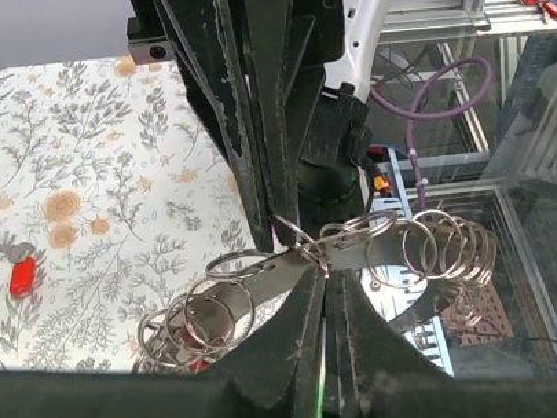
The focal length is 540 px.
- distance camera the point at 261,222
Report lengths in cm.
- Approximately 15.3 cm.
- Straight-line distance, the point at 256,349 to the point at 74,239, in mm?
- Approximately 540 mm.
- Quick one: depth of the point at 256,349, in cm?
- Approximately 8.7 cm.
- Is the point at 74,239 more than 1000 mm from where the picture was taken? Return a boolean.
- False
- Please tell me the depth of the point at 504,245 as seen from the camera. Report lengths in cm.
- Approximately 53.6 cm.
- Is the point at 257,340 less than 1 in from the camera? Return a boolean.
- False
